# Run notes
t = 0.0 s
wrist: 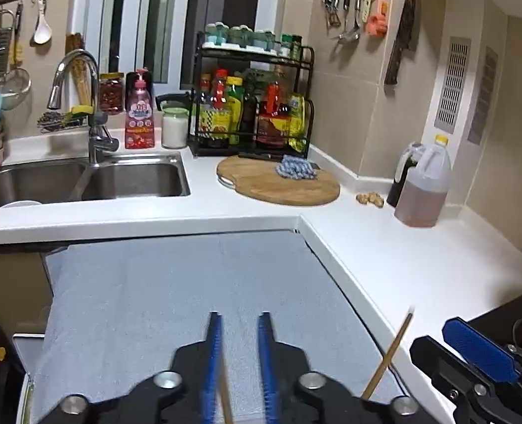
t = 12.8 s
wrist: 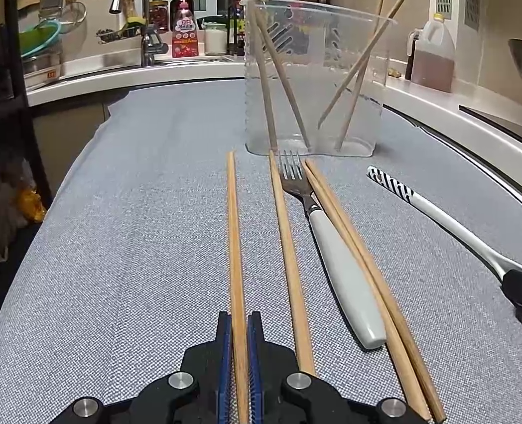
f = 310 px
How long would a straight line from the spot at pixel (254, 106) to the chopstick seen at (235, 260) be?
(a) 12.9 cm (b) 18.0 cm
(b) 18.0 cm
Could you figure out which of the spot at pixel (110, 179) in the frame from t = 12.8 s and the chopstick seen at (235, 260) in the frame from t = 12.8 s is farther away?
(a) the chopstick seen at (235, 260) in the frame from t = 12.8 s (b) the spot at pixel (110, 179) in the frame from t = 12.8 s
(b) the spot at pixel (110, 179) in the frame from t = 12.8 s
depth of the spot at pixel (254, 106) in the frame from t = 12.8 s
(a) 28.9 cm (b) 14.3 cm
(a) 28.9 cm
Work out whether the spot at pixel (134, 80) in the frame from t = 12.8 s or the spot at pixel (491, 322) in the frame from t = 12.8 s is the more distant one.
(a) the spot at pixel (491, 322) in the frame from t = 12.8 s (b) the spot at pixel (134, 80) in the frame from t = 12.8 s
(b) the spot at pixel (134, 80) in the frame from t = 12.8 s
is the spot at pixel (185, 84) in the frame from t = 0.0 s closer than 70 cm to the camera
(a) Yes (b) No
(b) No
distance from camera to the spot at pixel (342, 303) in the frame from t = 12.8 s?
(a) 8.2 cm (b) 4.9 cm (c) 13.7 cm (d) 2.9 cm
(c) 13.7 cm
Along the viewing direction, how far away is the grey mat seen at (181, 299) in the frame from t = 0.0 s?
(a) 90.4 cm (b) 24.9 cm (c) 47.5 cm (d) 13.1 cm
(c) 47.5 cm
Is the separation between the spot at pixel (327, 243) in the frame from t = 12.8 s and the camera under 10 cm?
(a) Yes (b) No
(b) No
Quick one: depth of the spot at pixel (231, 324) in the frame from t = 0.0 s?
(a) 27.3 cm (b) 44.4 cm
(b) 44.4 cm
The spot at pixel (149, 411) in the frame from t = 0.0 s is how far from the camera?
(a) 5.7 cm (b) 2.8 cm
(a) 5.7 cm
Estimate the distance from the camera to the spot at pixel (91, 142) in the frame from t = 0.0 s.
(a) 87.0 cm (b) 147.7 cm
(a) 87.0 cm
